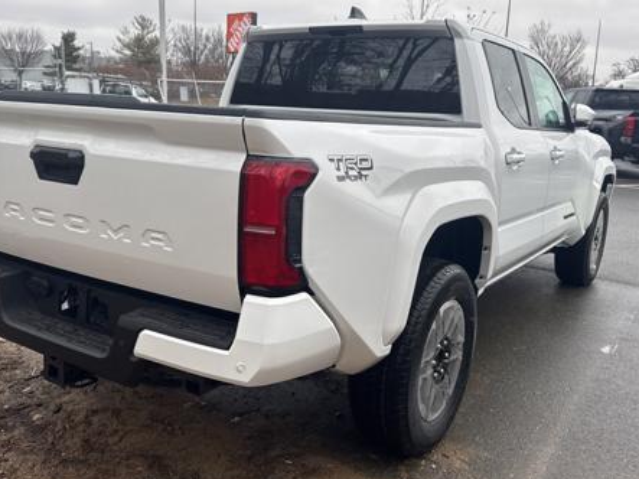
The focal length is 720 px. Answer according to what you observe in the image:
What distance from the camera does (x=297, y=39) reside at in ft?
14.7

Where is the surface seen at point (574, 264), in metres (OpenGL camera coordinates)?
(2.24, -0.22, -6.39)

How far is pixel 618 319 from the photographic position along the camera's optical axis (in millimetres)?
5716

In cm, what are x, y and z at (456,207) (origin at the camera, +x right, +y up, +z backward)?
(60, 14, -319)

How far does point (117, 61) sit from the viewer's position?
215ft

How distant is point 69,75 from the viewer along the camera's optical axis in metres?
36.4

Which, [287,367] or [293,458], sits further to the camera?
[293,458]

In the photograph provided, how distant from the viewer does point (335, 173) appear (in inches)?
95.3

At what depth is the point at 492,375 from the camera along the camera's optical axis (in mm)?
4412

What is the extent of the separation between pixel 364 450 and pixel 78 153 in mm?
1872

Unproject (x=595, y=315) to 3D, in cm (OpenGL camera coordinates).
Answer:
(219, -60, -580)

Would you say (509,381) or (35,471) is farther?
(509,381)

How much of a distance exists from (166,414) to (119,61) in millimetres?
65938

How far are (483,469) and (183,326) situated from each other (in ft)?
5.43

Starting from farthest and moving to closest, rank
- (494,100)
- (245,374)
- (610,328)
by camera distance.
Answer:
(610,328) → (494,100) → (245,374)

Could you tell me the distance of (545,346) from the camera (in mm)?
4977

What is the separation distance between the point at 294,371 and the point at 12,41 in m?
76.3

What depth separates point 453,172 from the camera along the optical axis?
10.6 feet

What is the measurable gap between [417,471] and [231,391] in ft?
3.88

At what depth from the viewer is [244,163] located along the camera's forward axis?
7.52 ft

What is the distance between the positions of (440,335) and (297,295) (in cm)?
117

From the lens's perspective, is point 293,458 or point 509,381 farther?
point 509,381

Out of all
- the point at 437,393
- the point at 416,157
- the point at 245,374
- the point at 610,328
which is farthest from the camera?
the point at 610,328
